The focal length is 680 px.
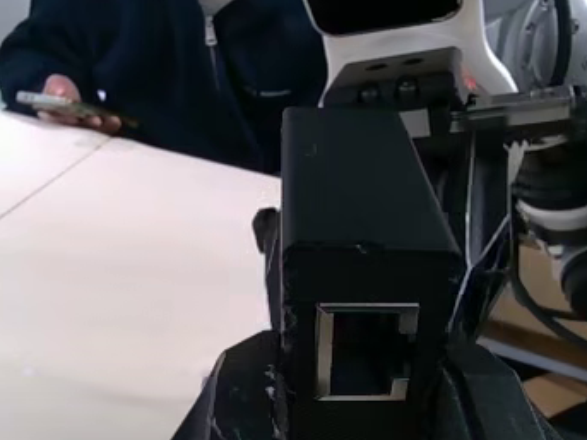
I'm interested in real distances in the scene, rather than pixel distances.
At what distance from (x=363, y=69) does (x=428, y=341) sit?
0.385 ft

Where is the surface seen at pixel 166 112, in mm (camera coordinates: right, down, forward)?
(-180, -149, 977)

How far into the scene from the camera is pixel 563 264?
0.34m

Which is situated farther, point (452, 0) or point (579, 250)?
point (579, 250)

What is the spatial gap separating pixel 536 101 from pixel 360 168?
8.5 centimetres

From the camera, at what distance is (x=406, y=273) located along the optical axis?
0.258ft

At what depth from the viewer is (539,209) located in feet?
1.04

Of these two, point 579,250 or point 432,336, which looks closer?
point 432,336

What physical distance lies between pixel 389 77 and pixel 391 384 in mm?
113

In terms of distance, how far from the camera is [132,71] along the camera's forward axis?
0.96 metres

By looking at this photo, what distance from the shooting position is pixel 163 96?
0.97 m

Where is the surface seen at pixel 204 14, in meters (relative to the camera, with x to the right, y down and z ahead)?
(-0.120, -0.271, 0.940)

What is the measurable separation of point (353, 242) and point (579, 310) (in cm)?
30.0

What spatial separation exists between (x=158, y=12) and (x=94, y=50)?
0.348ft

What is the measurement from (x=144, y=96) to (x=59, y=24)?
15.1 centimetres

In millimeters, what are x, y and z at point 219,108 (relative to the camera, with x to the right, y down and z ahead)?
(-104, -152, 970)

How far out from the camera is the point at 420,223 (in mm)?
83

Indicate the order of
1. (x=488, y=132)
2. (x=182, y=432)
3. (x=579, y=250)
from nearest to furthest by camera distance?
1. (x=182, y=432)
2. (x=488, y=132)
3. (x=579, y=250)

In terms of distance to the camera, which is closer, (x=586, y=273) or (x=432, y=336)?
(x=432, y=336)

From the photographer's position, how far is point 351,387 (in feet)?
0.28

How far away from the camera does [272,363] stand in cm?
8.6

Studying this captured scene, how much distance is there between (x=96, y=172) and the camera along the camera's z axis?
689mm

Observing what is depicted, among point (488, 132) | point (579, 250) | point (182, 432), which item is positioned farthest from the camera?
point (579, 250)
